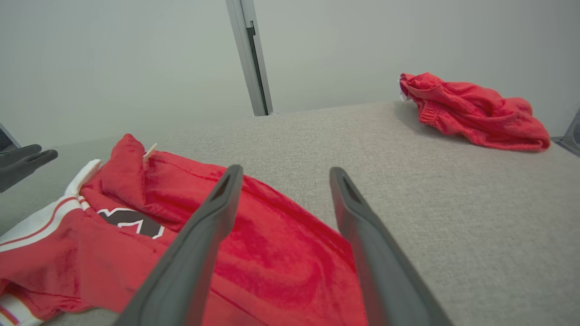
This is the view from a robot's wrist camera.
> Tell me how far it is between the surface at <433, 205> and the surface at <147, 159>.
1) 27.7 centimeters
2) 18.6 centimeters
1) 27.7 centimeters
> Tell me how far it is between the surface at <246, 112> and the surface at <52, 104>.
1) 66.4 centimeters
2) 274.2 centimeters
3) 106.6 centimeters
4) 170.9 centimeters
1) 66.4 centimeters
> Tell me how far it is between the surface at <208, 78> and the surface at <335, 112>.
1) 82.6 centimeters
2) 44.2 centimeters
3) 154.1 centimeters
4) 287.6 centimeters
2) 44.2 centimeters
> What distance is the surface at <73, 234> from the camera at?
1) 26.8 centimeters
2) 16.0 centimeters
3) 45.0 centimeters
2) 16.0 centimeters
> Say which is nearer to the lens: the surface at <208, 78> or the surface at <433, 205>.
1) the surface at <208, 78>
2) the surface at <433, 205>
2) the surface at <433, 205>
